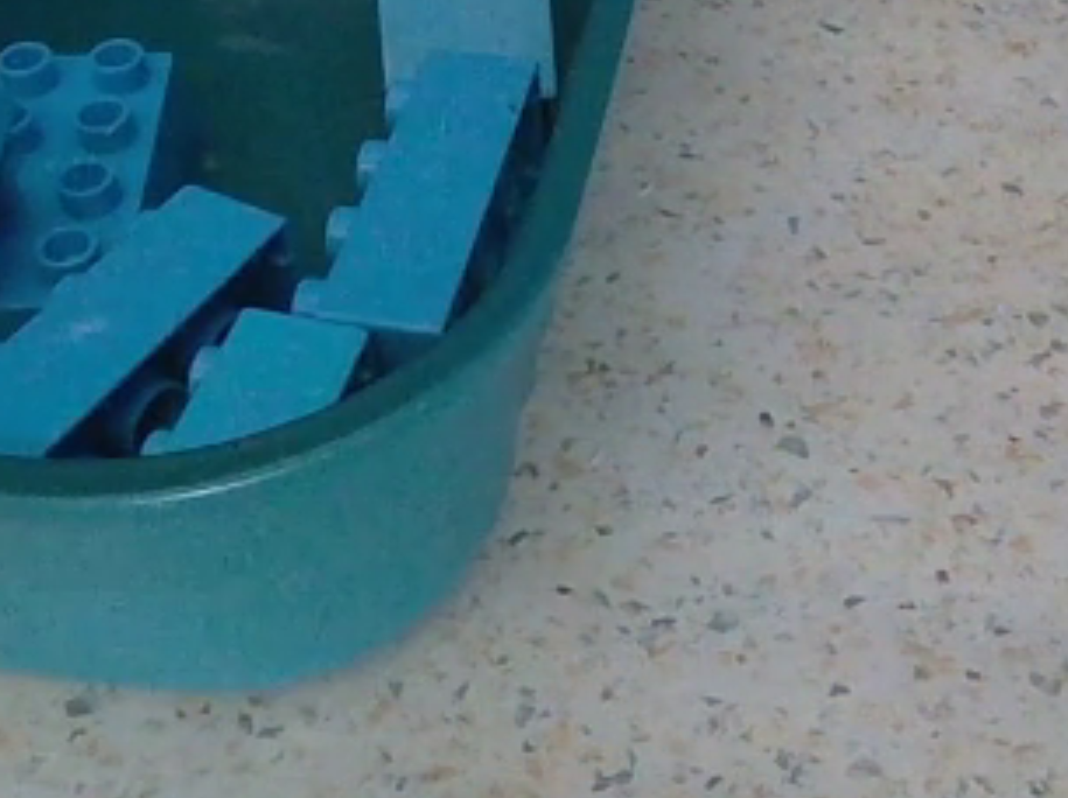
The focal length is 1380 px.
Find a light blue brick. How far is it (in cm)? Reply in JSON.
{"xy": [68, 379], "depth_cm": 18.3}
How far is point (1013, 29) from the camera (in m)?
0.303
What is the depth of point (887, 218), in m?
0.261
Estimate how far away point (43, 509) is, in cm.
13.3
